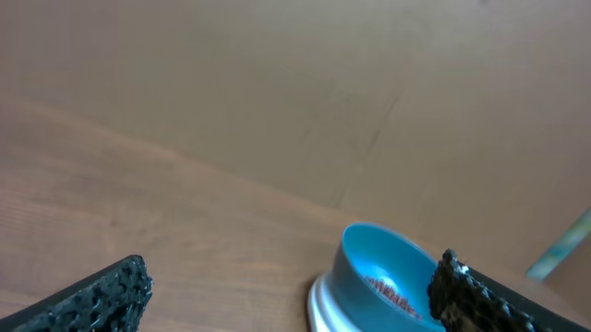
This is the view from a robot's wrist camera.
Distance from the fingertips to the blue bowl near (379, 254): thirty-eight centimetres.
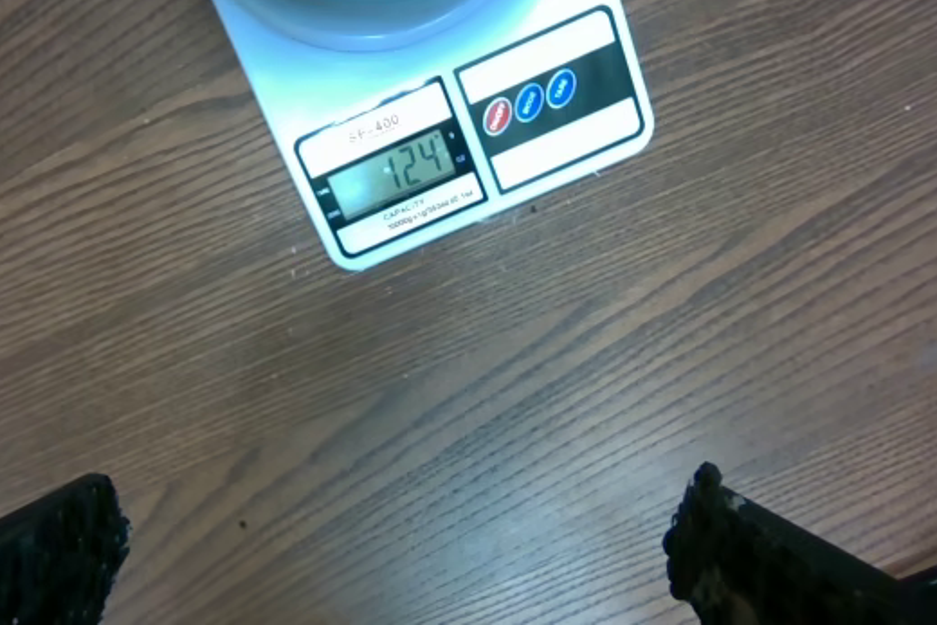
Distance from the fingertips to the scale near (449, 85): nineteen centimetres.
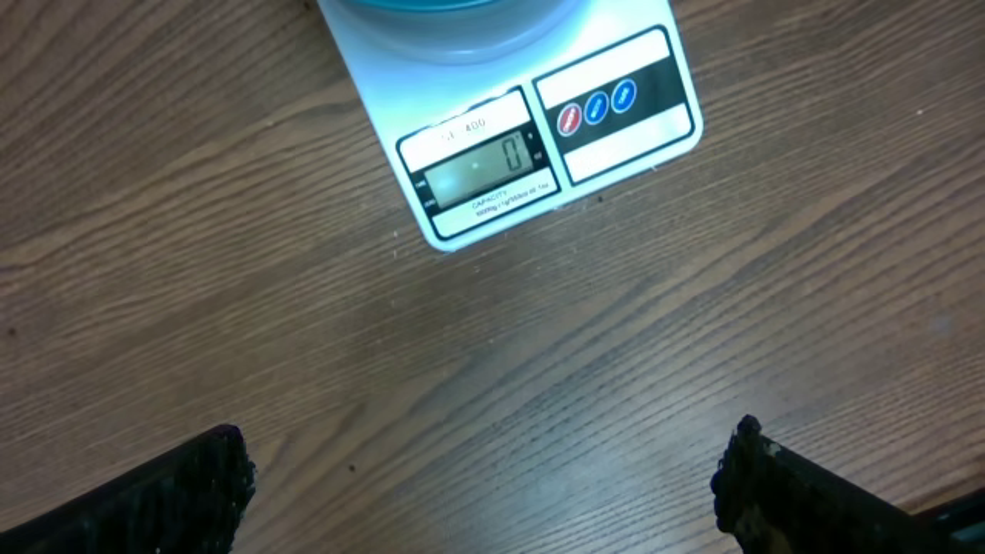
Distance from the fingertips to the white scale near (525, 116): nineteen centimetres.
